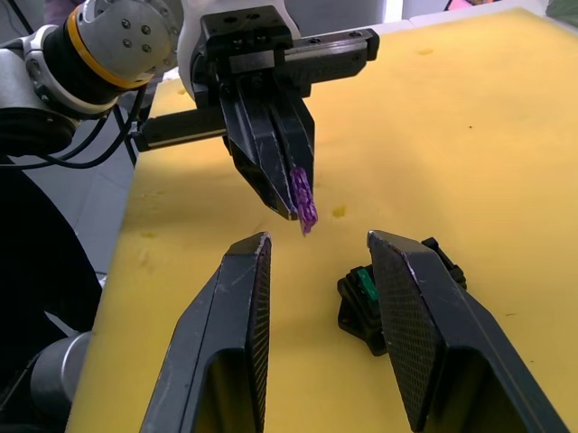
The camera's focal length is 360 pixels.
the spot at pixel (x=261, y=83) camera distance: 156mm.
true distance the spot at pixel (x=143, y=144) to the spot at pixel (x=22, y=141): 173mm.
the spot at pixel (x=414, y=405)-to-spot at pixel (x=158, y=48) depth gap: 161mm.
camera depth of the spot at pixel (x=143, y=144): 165mm.
